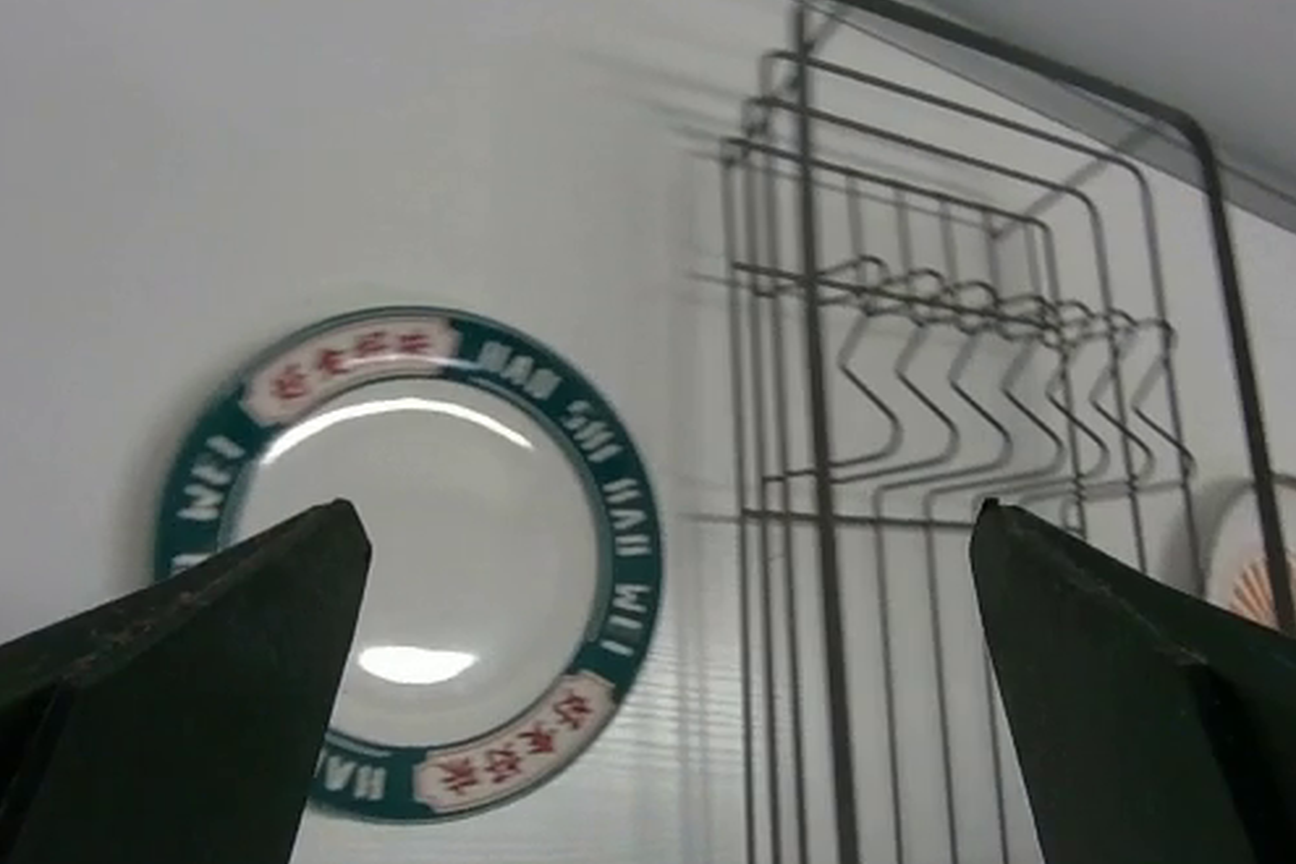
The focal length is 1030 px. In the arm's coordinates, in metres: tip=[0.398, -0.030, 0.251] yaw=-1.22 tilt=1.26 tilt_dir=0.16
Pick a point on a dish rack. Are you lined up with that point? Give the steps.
Dish rack: pixel (951, 333)
Where the gripper would land if lowered straight down: (331, 667)
Offset right in the picture ≈ 0.289 m
Offset up in the picture ≈ 0.179 m
Picture right, in the arm's axes = (cos(yaw), sin(yaw)) = (cos(-1.22), sin(-1.22)) = (0.344, -0.939)
Picture up, in the arm's axes = (-sin(yaw), cos(yaw)) = (0.939, 0.344)
Move = offset right × picture right + offset up × picture up = 0.289 × (0.344, -0.939) + 0.179 × (0.939, 0.344) = (0.267, -0.210) m
New position = tip + move = (0.398, -0.030) + (0.267, -0.210) = (0.665, -0.240) m
Distance to move = √(0.267² + (-0.210)²) = 0.340 m
Lined up (within 0.02 m)? 0.340 ≥ 0.02, so no
